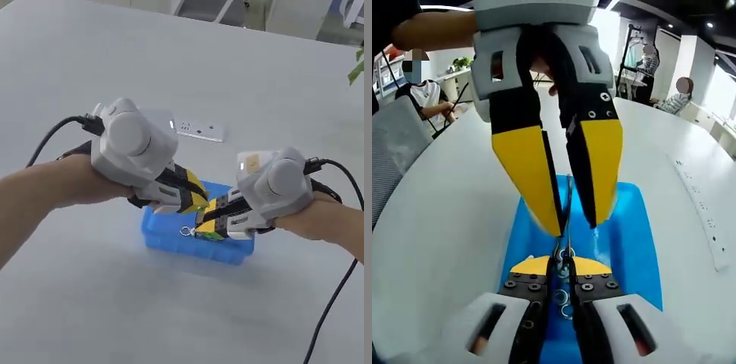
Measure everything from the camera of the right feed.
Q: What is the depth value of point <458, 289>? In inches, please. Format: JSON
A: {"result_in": 4.6}
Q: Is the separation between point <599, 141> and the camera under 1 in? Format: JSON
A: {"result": false}
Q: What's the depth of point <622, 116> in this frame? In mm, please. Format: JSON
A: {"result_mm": 443}
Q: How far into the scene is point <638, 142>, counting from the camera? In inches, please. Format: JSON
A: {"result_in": 13.2}
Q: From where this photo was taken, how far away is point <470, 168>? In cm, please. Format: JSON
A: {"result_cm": 24.2}
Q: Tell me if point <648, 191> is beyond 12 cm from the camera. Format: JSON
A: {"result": true}
